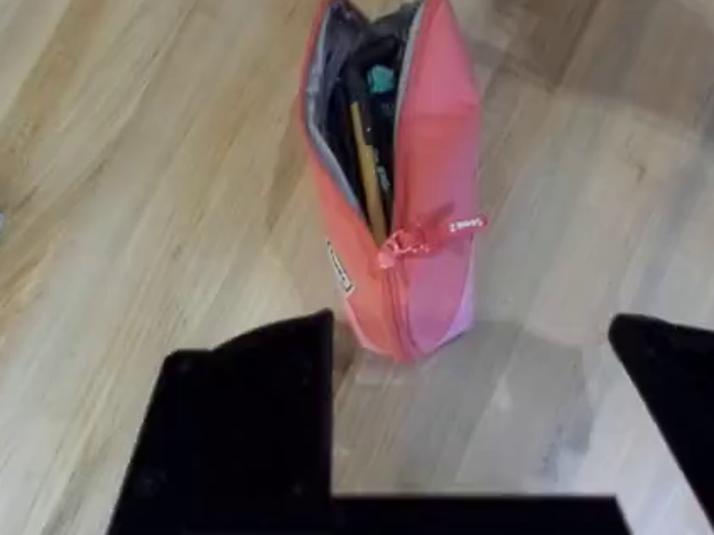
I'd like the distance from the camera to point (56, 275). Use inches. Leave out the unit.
17.1
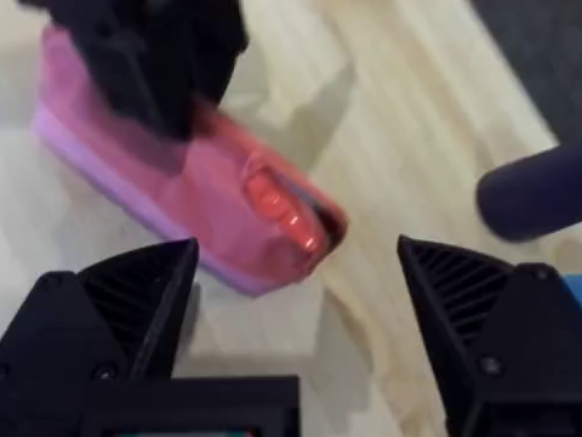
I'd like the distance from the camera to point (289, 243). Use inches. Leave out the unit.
10.8
